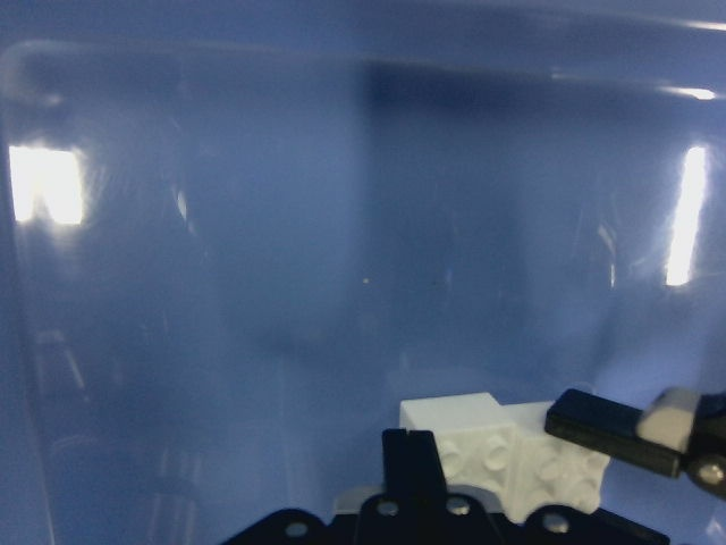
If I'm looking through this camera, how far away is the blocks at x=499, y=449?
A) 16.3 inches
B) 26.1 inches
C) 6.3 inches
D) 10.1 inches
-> C)
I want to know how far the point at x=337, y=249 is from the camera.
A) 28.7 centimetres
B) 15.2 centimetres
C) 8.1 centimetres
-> B)
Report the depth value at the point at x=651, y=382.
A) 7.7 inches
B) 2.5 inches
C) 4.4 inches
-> A)
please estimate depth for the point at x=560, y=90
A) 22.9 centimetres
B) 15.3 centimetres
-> B)
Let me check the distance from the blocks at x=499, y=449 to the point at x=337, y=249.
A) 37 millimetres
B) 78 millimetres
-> B)
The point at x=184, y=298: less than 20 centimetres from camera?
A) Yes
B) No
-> A)
